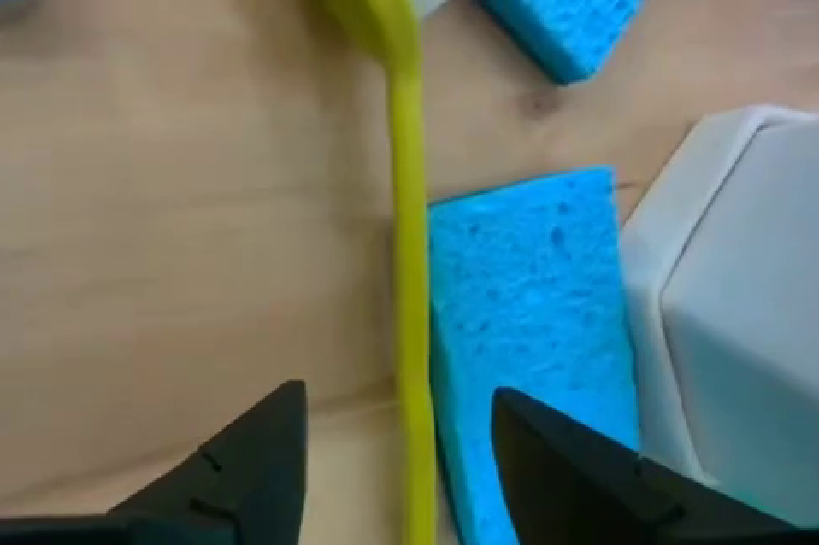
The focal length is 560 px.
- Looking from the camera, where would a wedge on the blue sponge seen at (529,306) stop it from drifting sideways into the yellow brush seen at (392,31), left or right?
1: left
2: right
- 1: left
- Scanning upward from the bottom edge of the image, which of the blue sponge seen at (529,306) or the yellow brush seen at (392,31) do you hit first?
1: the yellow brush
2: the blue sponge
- 2: the blue sponge
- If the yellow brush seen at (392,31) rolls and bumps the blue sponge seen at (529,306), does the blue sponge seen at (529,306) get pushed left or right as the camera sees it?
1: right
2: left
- 1: right
